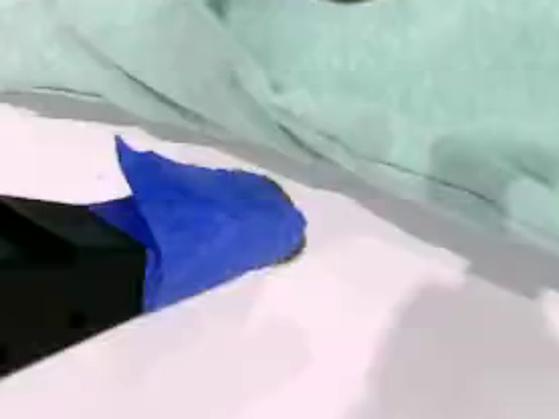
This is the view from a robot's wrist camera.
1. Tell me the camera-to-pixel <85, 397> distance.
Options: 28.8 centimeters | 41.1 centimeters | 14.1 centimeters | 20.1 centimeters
20.1 centimeters
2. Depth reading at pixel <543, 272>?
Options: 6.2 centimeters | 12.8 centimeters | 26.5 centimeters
12.8 centimeters
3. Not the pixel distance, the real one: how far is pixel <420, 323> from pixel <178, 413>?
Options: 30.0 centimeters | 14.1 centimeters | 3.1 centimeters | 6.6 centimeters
6.6 centimeters
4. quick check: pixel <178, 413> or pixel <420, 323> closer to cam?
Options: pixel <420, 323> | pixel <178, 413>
pixel <420, 323>
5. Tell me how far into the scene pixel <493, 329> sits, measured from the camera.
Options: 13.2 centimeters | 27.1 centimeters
13.2 centimeters
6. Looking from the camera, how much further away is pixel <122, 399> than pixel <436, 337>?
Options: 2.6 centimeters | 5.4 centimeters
5.4 centimeters
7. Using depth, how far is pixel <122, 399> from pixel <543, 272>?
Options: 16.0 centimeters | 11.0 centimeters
11.0 centimeters
